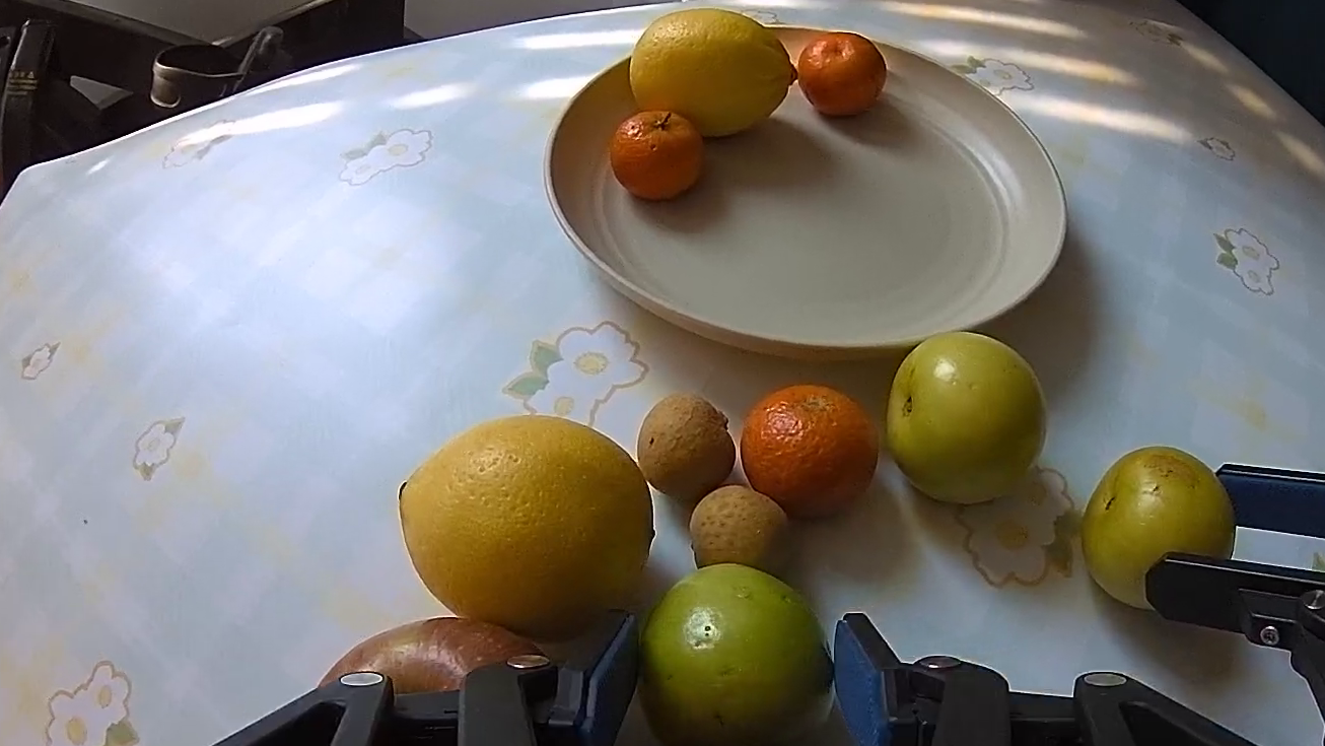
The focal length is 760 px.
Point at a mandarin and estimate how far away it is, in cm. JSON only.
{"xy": [808, 448], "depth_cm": 19.8}
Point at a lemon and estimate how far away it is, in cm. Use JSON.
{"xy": [711, 71], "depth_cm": 26.2}
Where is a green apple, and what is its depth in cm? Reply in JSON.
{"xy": [734, 660], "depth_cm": 14.0}
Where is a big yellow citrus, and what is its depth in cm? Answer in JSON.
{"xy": [525, 525], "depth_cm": 15.7}
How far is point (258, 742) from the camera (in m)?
0.072
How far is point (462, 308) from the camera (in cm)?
25.2
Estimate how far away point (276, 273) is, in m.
0.258
